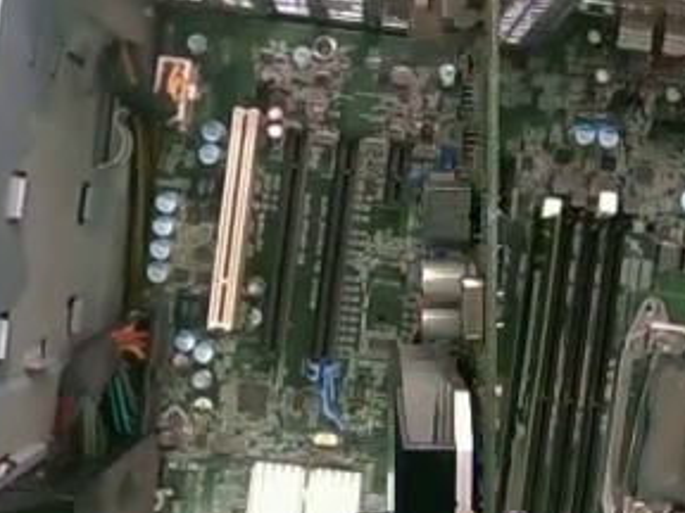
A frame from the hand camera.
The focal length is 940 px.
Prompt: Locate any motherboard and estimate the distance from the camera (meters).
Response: (329, 459), 0.374 metres

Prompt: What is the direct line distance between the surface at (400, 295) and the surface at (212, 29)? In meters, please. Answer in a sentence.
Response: The Euclidean distance from the surface at (400, 295) to the surface at (212, 29) measures 0.130 metres.

